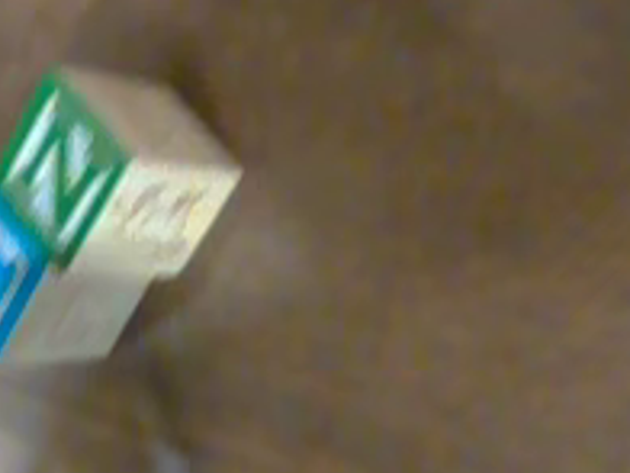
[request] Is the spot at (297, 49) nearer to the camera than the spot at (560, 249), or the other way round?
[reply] the spot at (560, 249)
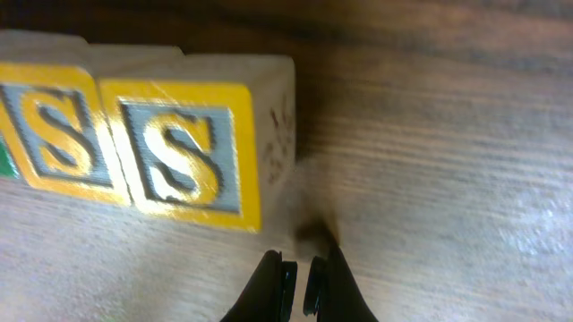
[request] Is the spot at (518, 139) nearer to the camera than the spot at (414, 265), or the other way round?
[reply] the spot at (518, 139)
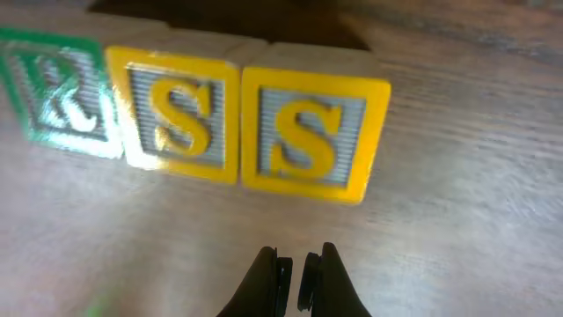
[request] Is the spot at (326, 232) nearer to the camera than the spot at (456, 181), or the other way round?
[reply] the spot at (456, 181)
